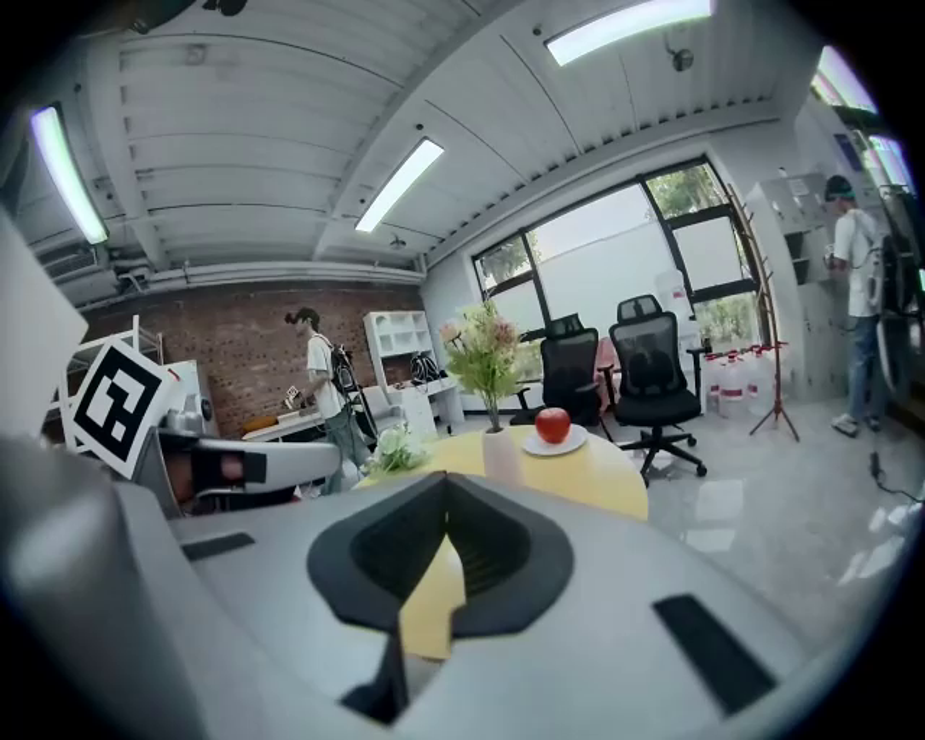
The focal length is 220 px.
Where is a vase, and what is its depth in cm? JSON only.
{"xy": [499, 448], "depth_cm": 29.6}
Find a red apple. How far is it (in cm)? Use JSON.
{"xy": [554, 422], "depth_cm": 44.4}
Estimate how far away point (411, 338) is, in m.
3.367
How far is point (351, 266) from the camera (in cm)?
262.0
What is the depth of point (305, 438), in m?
2.229
